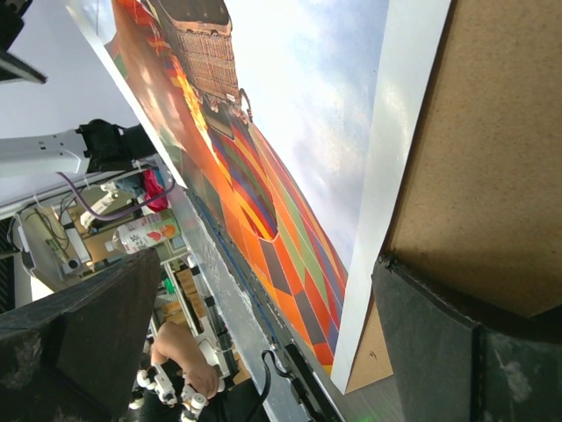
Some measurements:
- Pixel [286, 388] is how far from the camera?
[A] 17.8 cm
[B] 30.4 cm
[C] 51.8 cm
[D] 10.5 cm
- [C]
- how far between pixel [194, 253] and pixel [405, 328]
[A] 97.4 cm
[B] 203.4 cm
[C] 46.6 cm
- [A]
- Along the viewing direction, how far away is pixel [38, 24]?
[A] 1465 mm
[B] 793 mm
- [B]
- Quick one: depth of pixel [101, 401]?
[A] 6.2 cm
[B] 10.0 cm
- [B]
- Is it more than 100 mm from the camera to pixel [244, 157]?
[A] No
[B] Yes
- [B]
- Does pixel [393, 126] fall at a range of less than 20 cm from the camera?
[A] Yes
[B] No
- [A]
